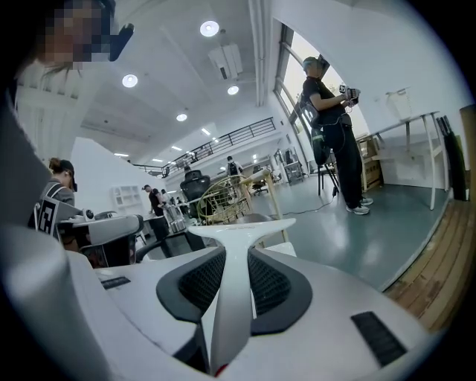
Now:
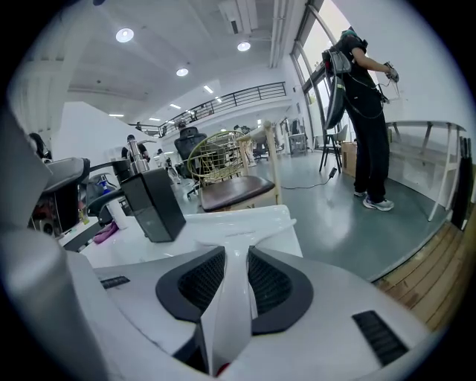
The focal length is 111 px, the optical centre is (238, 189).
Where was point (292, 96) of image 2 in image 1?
[281, 129]
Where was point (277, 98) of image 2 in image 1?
[267, 133]
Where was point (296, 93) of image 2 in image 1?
[284, 125]
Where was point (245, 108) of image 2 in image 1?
[240, 146]
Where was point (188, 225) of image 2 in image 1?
hidden
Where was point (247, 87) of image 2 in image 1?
[240, 127]
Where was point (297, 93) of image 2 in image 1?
[285, 125]
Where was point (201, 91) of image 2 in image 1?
[200, 134]
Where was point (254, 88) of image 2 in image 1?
[246, 127]
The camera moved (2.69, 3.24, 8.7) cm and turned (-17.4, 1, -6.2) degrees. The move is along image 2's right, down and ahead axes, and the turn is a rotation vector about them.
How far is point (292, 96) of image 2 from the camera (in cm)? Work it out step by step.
In image 1: (281, 129)
Lens distortion: too large to triangulate
Depth ≈ 391.8 cm
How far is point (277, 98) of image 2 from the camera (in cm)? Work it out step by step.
In image 1: (267, 133)
Lens distortion: too large to triangulate
Depth ≈ 436.6 cm
